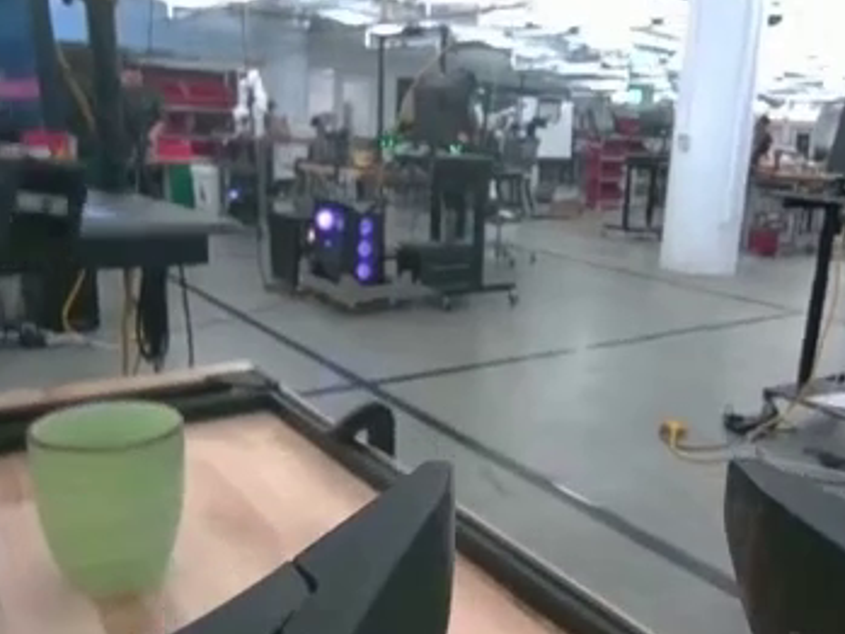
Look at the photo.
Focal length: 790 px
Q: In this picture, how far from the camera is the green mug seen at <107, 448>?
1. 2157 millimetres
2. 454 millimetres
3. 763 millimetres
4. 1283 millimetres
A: 2
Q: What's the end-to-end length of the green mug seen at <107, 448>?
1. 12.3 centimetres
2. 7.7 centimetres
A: 1
